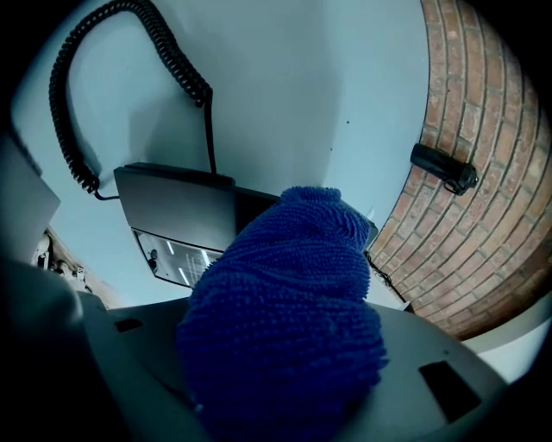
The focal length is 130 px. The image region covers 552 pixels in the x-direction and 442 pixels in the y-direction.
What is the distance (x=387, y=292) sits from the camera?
0.505m

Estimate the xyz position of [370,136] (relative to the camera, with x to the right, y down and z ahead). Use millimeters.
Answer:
(145, -128, 154)

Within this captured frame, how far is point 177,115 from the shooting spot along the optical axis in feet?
0.208

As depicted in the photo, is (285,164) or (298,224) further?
(285,164)

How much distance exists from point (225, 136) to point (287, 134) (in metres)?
0.056

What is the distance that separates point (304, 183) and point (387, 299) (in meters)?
0.768

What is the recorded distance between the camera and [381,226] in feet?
1.515

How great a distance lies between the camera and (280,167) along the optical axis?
12.6 cm

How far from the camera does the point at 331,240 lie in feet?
0.223

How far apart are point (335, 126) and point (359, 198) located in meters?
0.164

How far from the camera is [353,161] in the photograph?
0.168 m

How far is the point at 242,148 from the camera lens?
100 millimetres

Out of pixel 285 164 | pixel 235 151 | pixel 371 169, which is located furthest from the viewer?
pixel 371 169

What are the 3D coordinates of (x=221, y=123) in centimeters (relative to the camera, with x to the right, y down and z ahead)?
(-4.2, -7.4, 8.1)

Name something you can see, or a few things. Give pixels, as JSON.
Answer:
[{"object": "black telephone", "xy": [176, 205]}, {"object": "bunched blue cloth", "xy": [285, 301]}]

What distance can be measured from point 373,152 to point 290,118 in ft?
0.562

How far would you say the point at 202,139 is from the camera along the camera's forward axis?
0.082 metres

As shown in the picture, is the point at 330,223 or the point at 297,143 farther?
the point at 297,143
